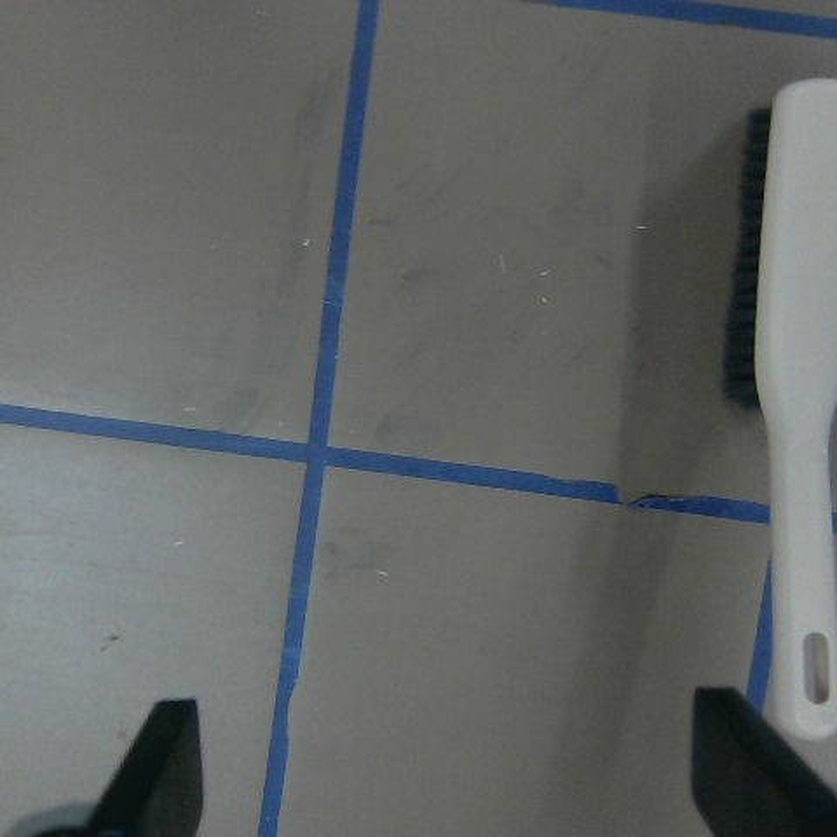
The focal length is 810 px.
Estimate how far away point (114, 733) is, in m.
0.42
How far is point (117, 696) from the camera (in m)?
0.42
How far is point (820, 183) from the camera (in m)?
0.35
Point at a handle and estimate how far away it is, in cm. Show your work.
Location: (804, 689)
Edges: (805, 442), (805, 738)
Size in the image = 738 - 442 = 296 px
Physical size ≈ 12.1 cm
Distance = focal length × physical size / size in the image = 810 × 12.1 / 296 = 33.1 cm
